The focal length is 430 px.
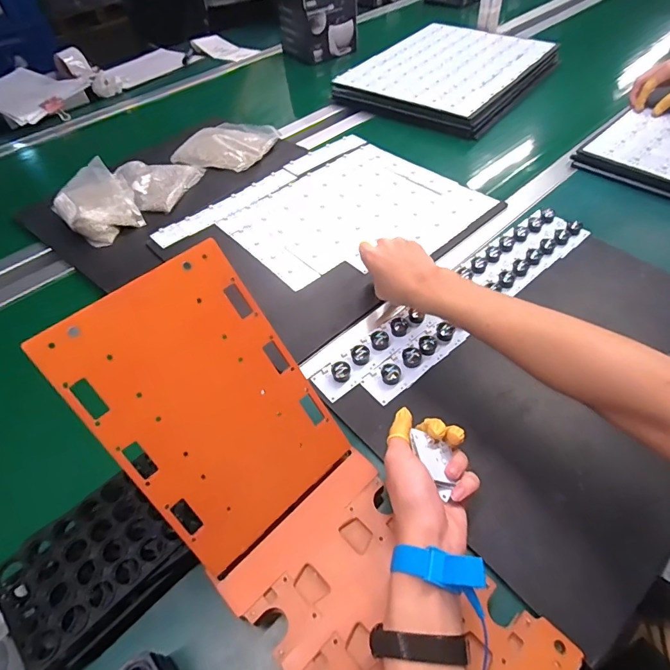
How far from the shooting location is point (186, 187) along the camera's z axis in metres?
0.79

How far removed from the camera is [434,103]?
0.90 m

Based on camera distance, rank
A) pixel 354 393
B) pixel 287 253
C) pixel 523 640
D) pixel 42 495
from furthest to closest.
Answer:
pixel 42 495 > pixel 287 253 > pixel 354 393 > pixel 523 640

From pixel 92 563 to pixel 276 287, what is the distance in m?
0.38

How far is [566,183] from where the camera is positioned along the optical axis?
752 millimetres

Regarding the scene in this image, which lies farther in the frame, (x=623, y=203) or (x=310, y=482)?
(x=623, y=203)

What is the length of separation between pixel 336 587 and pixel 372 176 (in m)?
0.68

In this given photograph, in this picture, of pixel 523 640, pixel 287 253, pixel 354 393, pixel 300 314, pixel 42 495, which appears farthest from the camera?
pixel 42 495

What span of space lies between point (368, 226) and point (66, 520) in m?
0.55

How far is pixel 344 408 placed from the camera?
1.621ft

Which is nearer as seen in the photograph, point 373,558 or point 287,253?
point 373,558

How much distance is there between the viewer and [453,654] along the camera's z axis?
0.29 meters

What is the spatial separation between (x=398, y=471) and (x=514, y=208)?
1.795ft

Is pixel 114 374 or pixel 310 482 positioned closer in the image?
pixel 114 374

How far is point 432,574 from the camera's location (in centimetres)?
30.1

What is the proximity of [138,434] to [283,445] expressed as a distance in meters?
0.12

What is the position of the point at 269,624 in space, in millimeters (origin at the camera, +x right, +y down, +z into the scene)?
(-56, 250, 371)

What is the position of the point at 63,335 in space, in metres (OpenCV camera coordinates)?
(-0.195, 0.001, 0.310)

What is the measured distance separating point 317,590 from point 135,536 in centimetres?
16.8

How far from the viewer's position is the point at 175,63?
1238 millimetres

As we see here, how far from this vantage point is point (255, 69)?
1335mm

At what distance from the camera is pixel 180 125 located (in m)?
1.30

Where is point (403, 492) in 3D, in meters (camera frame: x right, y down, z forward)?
(0.054, 0.125, 0.341)
